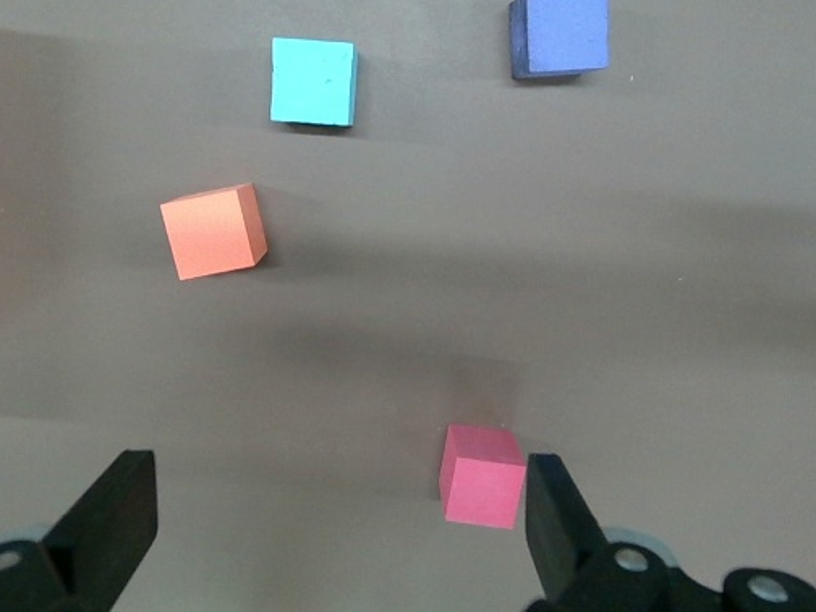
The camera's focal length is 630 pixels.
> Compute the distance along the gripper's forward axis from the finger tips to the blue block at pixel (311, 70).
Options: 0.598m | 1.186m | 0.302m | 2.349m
0.302m
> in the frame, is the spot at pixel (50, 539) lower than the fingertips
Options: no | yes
yes
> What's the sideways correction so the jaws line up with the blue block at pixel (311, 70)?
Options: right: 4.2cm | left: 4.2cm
left: 4.2cm
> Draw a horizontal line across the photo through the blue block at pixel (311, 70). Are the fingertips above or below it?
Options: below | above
below
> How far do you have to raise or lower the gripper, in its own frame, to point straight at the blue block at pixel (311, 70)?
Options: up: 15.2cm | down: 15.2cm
up: 15.2cm
